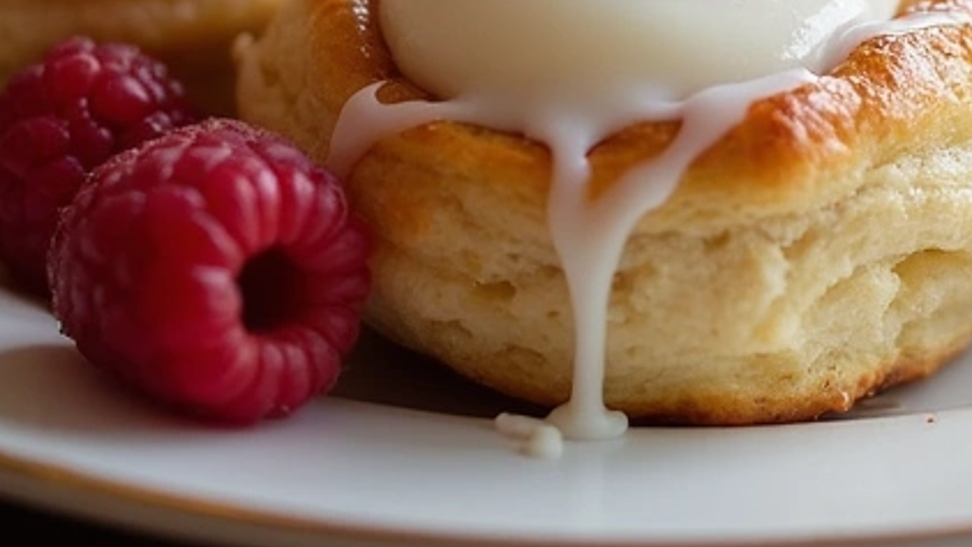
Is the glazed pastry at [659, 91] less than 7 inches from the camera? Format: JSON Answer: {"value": false}
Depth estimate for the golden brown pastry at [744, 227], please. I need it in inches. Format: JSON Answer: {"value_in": 11.6}
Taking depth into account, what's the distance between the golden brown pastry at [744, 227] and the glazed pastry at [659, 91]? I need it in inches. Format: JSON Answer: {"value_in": 0.5}
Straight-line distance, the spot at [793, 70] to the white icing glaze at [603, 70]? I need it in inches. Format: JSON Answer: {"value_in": 0.6}
